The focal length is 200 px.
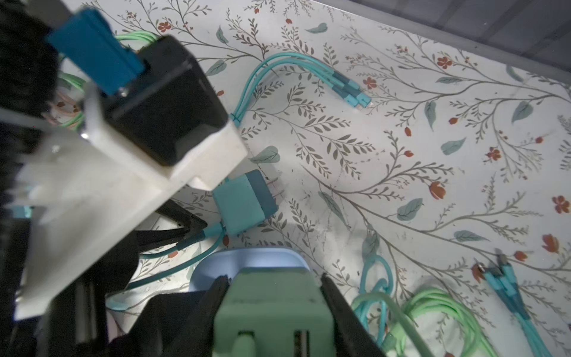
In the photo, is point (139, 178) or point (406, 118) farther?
point (406, 118)

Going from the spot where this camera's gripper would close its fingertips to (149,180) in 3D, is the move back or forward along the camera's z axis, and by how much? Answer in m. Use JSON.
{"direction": "back", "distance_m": 0.026}

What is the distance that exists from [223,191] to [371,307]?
0.525 feet

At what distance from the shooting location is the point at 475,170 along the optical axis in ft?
0.67

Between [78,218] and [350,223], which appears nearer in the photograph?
[78,218]

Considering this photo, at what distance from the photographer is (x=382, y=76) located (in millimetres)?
231

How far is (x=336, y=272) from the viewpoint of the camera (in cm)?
18.2

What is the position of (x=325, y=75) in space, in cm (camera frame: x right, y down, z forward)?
(5.5, -10.2, 22.2)

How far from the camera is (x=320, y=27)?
0.815 ft

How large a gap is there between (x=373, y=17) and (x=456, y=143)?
17.9cm

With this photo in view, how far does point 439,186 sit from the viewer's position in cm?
19.9

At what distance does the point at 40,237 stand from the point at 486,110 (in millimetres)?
360

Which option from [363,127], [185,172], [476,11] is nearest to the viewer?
[185,172]

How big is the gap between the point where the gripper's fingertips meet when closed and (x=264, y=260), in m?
0.07

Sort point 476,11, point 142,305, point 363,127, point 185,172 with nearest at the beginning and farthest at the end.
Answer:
point 185,172 < point 142,305 < point 363,127 < point 476,11

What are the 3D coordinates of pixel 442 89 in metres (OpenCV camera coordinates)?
(0.189, -0.090, 0.226)

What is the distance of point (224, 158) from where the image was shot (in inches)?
3.14

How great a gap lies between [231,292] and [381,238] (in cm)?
16.2

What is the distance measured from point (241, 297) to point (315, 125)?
0.589 ft

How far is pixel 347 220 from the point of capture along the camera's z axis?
193mm

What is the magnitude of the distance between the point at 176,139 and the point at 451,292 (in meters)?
0.25

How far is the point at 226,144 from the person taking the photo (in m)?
0.08

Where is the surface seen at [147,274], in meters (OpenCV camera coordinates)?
(-0.117, 0.086, 0.184)

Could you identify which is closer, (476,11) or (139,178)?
(139,178)

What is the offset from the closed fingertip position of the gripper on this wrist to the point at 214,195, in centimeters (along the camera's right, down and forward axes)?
(-5.0, -3.3, 7.5)

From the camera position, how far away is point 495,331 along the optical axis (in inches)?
6.69

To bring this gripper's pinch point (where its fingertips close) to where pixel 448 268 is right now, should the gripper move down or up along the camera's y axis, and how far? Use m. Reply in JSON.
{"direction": "down", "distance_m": 0.030}
